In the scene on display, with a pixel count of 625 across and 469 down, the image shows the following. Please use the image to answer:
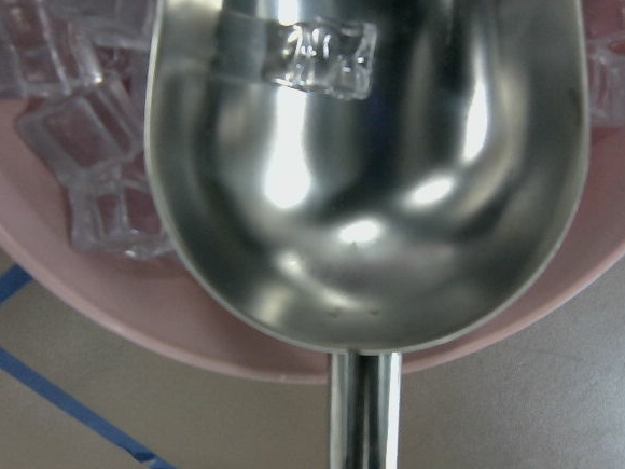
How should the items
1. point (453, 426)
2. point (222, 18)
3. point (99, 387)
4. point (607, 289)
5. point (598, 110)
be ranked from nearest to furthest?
point (222, 18)
point (598, 110)
point (99, 387)
point (607, 289)
point (453, 426)

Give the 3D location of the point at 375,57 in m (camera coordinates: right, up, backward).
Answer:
(0.016, 0.046, -0.129)

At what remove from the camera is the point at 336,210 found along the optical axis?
130 mm

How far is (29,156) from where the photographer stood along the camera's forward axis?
0.13m

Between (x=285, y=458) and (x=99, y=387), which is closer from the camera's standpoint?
(x=99, y=387)

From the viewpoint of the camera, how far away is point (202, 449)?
0.949 ft

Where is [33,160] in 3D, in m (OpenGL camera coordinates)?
(-0.073, 0.019, -0.130)

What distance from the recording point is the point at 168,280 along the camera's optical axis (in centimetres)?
15.6

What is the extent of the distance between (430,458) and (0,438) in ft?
0.83

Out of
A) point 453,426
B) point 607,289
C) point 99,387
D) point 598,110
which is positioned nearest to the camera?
point 598,110

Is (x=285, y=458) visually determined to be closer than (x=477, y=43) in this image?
No

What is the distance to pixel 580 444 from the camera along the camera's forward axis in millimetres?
345

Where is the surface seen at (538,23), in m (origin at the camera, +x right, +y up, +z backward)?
(0.055, 0.052, -0.121)

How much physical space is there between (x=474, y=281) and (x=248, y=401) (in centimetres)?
19.3

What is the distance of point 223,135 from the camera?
0.412ft

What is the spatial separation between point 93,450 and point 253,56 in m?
0.25

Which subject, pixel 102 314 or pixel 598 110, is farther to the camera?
pixel 598 110

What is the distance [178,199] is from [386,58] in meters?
0.06

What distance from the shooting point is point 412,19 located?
0.13m

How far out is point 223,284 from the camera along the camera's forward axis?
119 millimetres

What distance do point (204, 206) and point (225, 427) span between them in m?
0.20

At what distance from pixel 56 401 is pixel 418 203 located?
0.23 meters

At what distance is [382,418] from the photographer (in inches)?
4.82
